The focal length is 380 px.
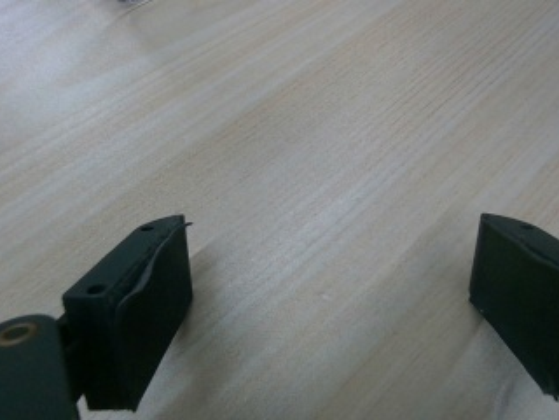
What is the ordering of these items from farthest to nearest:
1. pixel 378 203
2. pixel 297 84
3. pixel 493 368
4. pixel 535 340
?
pixel 297 84 > pixel 378 203 > pixel 493 368 > pixel 535 340

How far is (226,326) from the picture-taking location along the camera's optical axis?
10.8cm

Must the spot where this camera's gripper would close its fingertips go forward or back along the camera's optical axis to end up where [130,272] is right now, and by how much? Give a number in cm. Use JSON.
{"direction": "back", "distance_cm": 4.4}

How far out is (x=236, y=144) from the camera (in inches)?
5.27

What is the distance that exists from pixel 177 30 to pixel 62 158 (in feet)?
0.228

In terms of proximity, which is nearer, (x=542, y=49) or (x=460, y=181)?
(x=460, y=181)

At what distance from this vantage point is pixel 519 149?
127mm

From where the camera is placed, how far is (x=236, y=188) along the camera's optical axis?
0.415ft

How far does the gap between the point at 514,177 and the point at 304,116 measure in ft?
0.247

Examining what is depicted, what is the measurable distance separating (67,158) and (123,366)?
0.095 metres

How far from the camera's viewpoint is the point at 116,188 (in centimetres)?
12.9

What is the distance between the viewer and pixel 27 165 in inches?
5.28

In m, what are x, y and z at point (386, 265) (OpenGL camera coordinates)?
(0.032, -0.017, -0.113)

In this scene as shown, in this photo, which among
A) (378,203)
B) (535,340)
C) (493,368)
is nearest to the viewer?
(535,340)

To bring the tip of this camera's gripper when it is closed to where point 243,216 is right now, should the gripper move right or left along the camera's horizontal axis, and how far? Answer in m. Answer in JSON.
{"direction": "left", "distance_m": 0.028}

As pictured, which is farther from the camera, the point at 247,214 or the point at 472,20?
the point at 472,20

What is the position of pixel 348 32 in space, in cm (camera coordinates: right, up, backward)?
(2.9, 7.3, -15.5)

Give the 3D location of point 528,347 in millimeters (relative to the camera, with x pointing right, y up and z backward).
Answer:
(49, -27, -72)

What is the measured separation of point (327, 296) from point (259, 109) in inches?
2.84

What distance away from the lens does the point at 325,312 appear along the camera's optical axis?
108 mm

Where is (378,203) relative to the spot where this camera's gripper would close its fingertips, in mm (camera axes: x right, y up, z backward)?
(16, 10, -9)

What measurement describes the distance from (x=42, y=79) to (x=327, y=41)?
0.112 metres

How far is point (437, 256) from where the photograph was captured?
0.371 feet

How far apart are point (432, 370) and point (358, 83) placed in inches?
4.02

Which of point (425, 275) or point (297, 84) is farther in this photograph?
point (297, 84)

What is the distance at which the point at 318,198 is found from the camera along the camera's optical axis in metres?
0.123

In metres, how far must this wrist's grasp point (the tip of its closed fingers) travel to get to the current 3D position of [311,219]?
0.011
